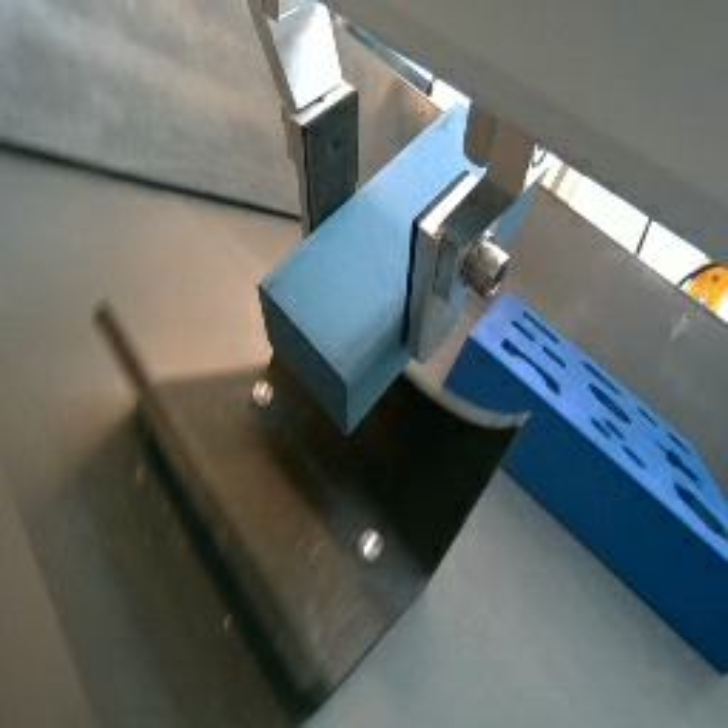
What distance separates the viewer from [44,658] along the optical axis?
0.114 m

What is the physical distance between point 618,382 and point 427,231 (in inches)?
20.18

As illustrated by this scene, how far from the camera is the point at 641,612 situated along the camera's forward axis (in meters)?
0.286

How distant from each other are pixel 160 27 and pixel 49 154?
0.131 m

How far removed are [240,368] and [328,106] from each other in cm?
13.8

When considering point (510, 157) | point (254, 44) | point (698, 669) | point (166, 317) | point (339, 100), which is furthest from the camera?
point (254, 44)

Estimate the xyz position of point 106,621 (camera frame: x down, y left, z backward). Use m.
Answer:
(0.056, 0.072, -0.127)

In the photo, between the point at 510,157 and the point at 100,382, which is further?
the point at 100,382

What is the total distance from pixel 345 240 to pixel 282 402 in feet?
0.349

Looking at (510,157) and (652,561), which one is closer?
(510,157)

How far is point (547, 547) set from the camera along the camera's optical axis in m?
0.282

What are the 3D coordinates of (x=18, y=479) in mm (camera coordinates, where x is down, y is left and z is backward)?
(28, 109, -141)

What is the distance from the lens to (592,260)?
0.550 m

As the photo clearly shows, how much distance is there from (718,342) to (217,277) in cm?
52.7

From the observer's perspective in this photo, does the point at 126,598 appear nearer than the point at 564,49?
No

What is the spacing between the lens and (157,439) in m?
0.180

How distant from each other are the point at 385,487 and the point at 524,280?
450 mm

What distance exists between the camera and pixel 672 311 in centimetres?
50.6

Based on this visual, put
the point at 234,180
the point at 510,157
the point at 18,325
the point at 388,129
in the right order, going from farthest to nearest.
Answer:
the point at 388,129 → the point at 234,180 → the point at 18,325 → the point at 510,157

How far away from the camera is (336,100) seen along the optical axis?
13.1cm

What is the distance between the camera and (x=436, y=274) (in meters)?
0.110

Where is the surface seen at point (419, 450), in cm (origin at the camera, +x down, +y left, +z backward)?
(2.9, -2.8, -19.5)

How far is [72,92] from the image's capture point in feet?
0.978
